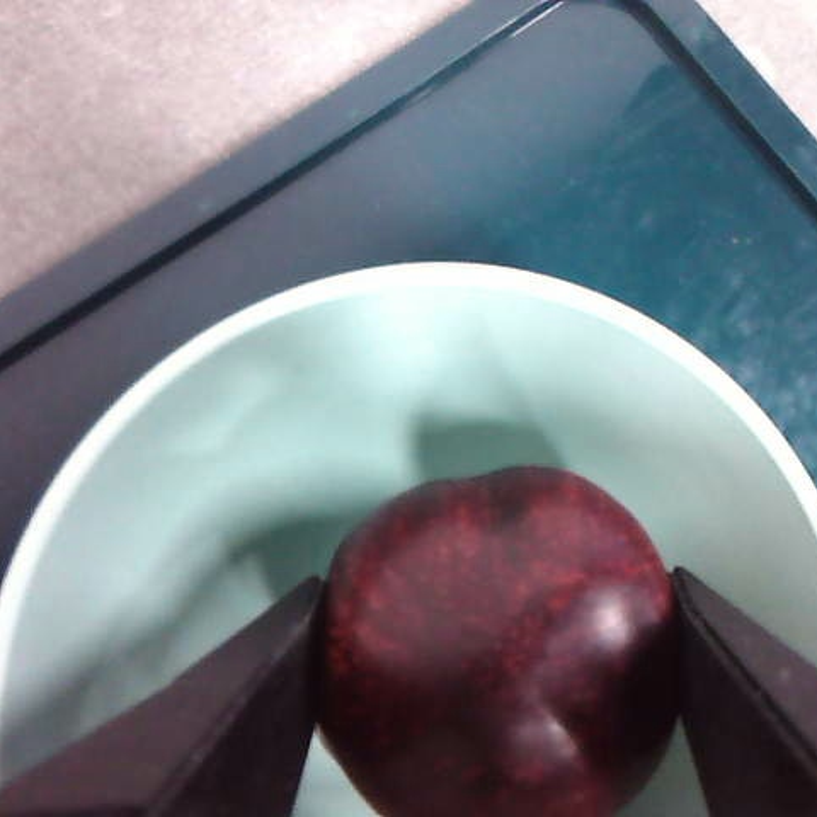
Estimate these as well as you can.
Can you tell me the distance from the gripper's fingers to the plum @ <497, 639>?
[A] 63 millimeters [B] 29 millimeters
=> [B] 29 millimeters
